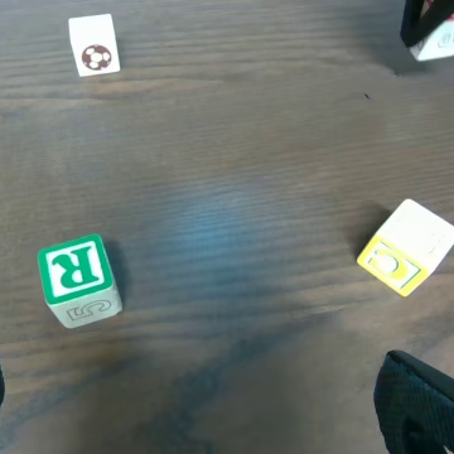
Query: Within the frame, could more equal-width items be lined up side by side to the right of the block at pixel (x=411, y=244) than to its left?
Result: no
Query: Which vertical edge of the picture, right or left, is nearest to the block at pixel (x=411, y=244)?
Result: right
